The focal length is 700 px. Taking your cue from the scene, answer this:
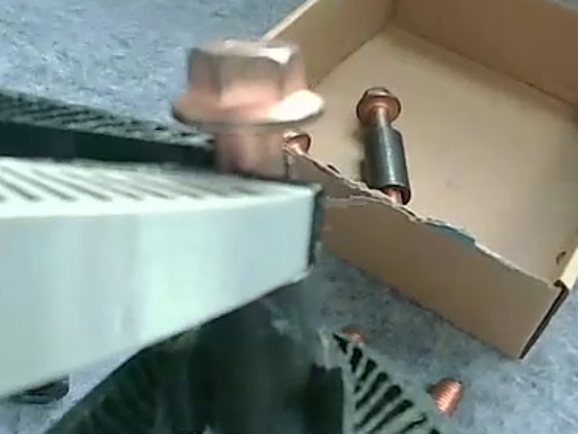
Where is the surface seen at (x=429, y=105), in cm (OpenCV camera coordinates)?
(7.0, -5.6, 35.0)

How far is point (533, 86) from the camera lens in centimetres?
36.4

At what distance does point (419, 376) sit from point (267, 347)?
0.165 m

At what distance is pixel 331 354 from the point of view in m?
0.116

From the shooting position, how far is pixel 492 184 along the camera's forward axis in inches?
12.60

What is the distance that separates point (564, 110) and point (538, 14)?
0.165 ft

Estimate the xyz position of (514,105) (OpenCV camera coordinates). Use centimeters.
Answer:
(11.4, -5.6, 35.4)

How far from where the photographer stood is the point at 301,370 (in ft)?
0.368

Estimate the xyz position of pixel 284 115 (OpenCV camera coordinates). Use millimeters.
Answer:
(-1, -14, 95)

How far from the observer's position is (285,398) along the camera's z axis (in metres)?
0.112

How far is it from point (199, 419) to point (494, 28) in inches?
11.72

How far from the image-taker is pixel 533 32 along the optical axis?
0.344 m

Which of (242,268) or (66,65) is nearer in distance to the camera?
(242,268)

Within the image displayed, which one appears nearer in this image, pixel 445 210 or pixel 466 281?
pixel 466 281

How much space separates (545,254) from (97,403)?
238 millimetres

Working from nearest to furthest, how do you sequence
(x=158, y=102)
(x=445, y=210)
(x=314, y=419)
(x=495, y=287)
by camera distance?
(x=314, y=419), (x=495, y=287), (x=445, y=210), (x=158, y=102)

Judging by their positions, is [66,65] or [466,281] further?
[66,65]

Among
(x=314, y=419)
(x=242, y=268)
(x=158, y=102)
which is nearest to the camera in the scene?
(x=242, y=268)

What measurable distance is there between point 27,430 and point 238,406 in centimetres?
15.6

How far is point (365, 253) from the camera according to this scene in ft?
0.905

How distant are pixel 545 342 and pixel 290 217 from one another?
0.678ft

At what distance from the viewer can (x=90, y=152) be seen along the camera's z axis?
105 mm

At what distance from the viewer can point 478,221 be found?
30.5 cm
